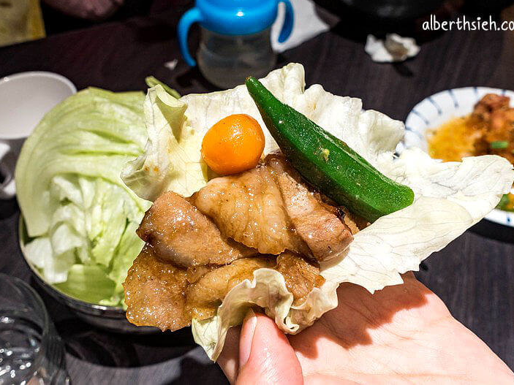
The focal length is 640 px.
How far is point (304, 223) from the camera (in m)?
0.311
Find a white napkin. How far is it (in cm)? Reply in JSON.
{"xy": [391, 48], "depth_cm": 60.2}
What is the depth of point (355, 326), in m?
0.354
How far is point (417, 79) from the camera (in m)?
0.591
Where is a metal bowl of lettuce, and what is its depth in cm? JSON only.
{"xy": [83, 204], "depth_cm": 40.1}
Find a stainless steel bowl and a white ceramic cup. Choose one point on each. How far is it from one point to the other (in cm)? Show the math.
Stainless steel bowl: pixel (85, 307), depth ≈ 37.0 cm
White ceramic cup: pixel (11, 123), depth ≈ 51.7 cm
Gap across the image ≈ 15.6 cm
Depth gap = 51.7 − 37.0 = 14.7 cm
Straight-line distance = √(gap across the image² + depth gap²) = √(15.6² + 14.7²) = 21.4 cm
